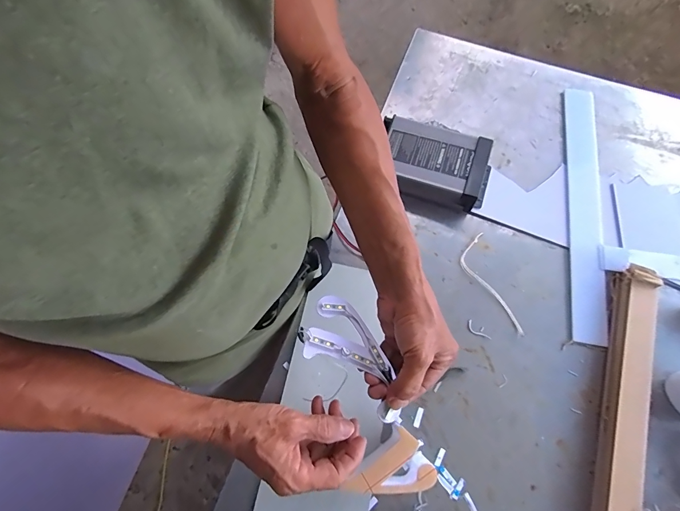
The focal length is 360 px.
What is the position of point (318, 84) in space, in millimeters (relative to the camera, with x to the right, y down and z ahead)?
(-21, -167, 350)

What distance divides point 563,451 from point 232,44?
58.2 centimetres

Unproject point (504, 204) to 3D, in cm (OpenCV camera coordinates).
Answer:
(26.5, -8.2, 57.9)

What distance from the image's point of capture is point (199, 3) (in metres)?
0.196

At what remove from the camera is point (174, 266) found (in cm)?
28.3

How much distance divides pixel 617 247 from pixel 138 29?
652 millimetres

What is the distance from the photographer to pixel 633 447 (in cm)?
44.6

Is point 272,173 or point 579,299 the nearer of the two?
point 272,173

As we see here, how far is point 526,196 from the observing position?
0.587m

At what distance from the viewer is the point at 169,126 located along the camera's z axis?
218mm

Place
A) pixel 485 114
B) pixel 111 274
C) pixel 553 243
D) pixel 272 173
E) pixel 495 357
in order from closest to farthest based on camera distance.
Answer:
pixel 111 274 < pixel 272 173 < pixel 495 357 < pixel 553 243 < pixel 485 114

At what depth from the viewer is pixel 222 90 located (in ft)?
0.820

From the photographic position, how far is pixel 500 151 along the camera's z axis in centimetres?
61.9

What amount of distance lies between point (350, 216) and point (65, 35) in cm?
27.2

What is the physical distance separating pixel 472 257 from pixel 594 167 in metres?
0.266

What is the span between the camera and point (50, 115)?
0.167 metres

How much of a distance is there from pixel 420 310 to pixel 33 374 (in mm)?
344

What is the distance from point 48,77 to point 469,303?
0.514 m

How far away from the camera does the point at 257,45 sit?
252 mm

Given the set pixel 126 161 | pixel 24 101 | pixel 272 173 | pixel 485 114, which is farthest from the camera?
pixel 485 114

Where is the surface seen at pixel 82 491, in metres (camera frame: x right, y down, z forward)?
(-0.975, 0.891, 1.358)

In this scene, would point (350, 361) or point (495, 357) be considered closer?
point (350, 361)
